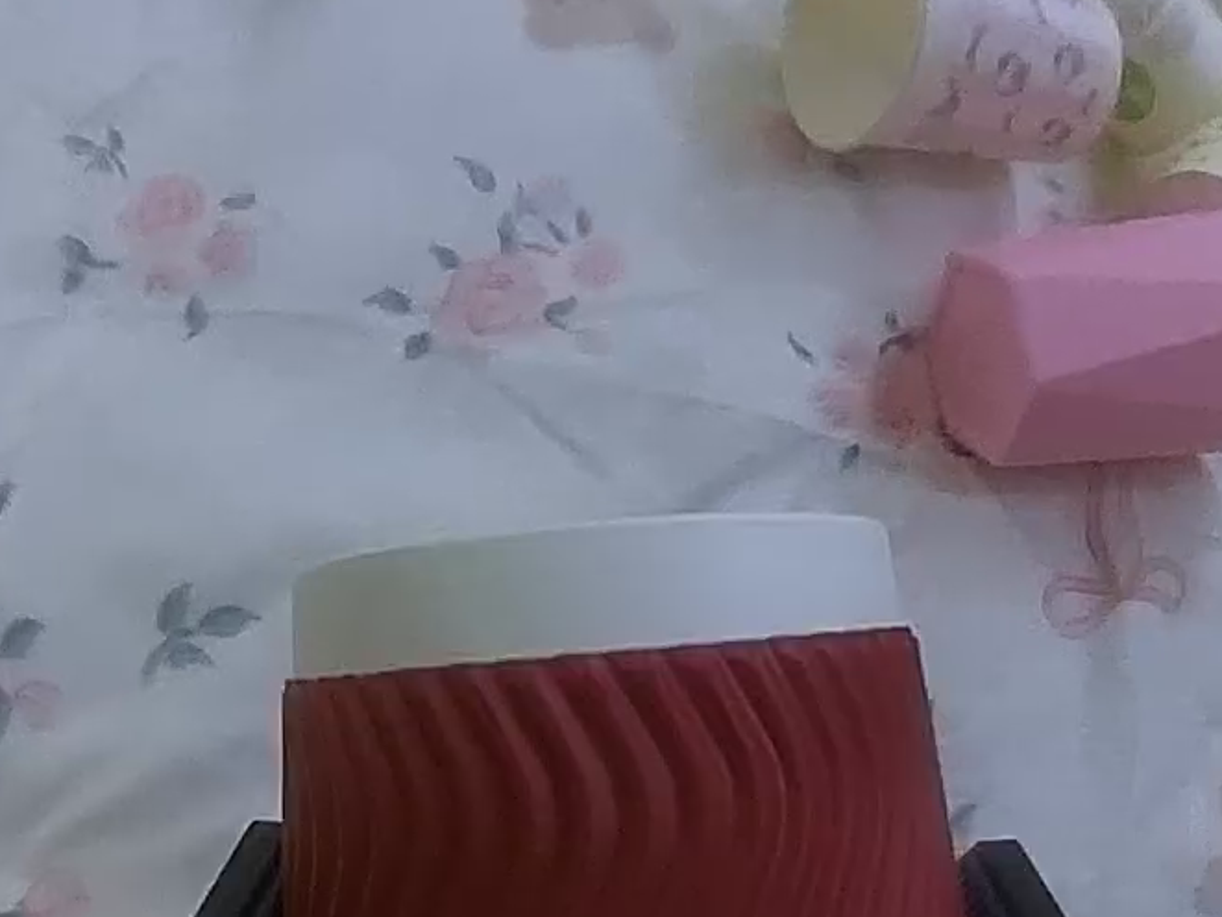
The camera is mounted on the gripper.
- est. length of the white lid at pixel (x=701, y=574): 55 millimetres
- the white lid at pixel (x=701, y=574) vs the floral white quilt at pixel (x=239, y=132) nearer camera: the white lid
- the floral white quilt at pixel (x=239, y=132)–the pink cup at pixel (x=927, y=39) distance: 155 millimetres
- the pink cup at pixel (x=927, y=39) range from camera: 232 millimetres
